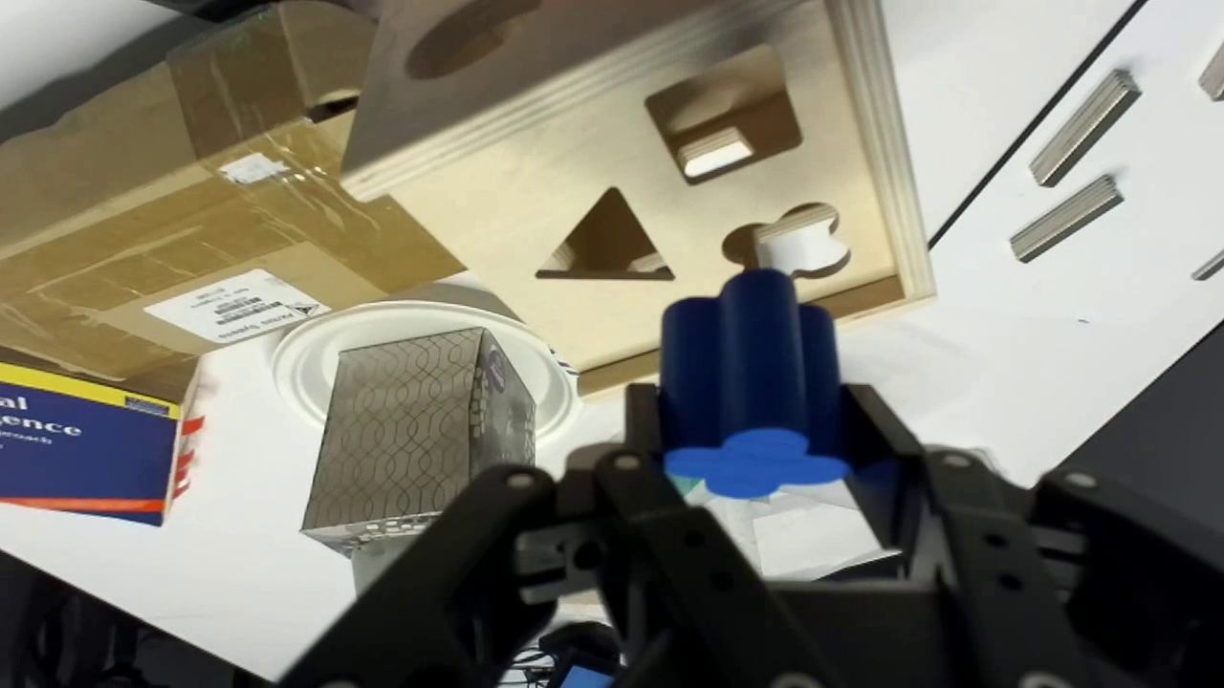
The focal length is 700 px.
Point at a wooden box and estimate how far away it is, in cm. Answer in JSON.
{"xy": [631, 149], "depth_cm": 19.3}
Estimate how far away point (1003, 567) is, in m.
0.091
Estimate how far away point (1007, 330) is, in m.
0.492
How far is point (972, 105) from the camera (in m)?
0.335
